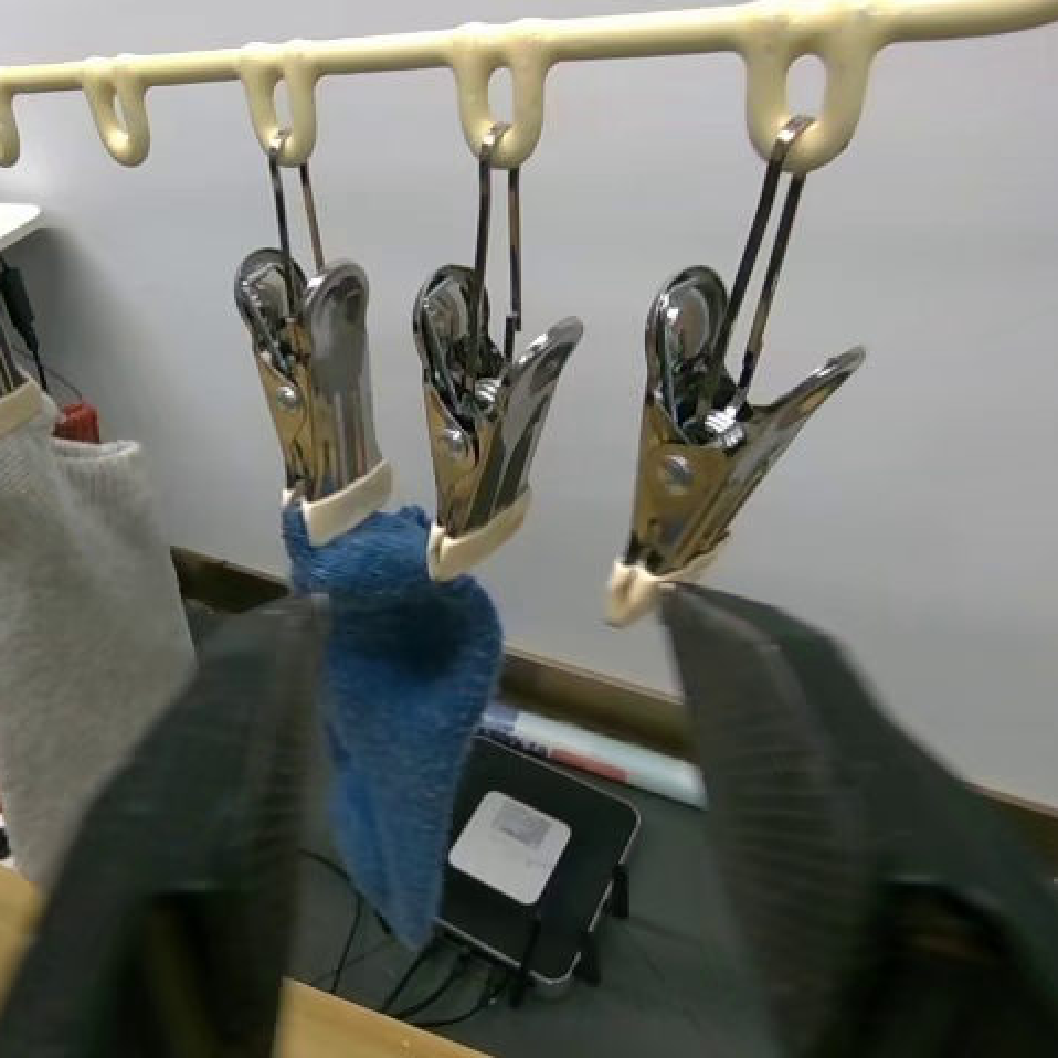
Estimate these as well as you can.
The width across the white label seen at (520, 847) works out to 0.11 m.
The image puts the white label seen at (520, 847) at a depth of 0.95 m.
